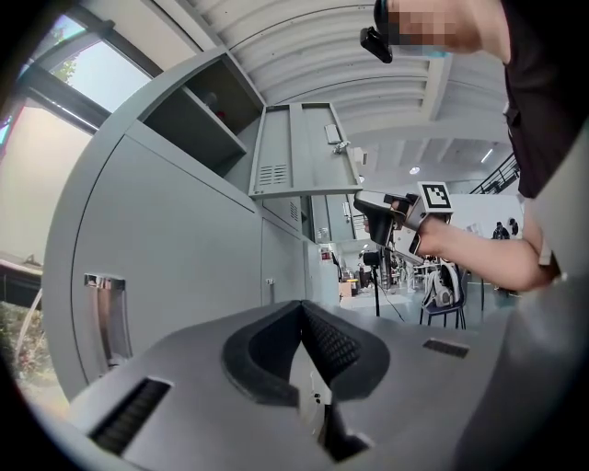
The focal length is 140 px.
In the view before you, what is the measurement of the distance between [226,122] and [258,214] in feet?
1.50

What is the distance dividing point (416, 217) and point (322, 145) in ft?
0.98

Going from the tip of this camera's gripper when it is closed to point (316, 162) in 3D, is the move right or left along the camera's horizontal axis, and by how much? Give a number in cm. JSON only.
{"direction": "right", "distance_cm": 4.1}

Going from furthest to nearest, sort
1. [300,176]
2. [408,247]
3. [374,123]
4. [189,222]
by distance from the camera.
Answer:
[374,123] → [300,176] → [408,247] → [189,222]

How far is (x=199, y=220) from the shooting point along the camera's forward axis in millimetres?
178

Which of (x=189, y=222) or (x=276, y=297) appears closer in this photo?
(x=189, y=222)

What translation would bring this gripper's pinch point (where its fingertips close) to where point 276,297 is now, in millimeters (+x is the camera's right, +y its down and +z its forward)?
(-61, 106, 232)

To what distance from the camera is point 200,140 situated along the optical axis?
29.7cm

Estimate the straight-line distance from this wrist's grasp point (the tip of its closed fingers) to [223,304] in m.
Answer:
0.16

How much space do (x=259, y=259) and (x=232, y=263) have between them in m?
0.08

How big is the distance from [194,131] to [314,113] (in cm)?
39.0

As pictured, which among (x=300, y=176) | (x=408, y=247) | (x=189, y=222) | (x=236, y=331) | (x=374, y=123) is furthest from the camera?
(x=374, y=123)

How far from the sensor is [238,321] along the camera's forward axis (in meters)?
0.07

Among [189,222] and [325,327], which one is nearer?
[325,327]

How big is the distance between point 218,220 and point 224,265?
7.5cm

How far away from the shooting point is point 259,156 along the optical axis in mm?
343

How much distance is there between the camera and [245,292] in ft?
0.80

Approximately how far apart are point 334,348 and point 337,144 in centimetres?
43.0

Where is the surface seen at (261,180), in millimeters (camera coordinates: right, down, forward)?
(-86, -135, 320)

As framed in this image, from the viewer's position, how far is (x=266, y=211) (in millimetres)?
359

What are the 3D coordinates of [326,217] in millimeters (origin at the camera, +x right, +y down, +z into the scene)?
(188, -120, 882)

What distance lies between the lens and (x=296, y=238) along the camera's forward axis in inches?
21.28

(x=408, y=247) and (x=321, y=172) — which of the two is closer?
(x=408, y=247)

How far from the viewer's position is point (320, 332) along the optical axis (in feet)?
0.26

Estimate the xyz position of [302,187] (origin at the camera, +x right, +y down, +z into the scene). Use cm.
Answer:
(1.2, -11.0, 30.3)

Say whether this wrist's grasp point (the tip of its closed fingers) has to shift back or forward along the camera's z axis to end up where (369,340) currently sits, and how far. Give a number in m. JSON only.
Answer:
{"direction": "back", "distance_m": 0.057}

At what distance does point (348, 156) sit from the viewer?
32.5 centimetres
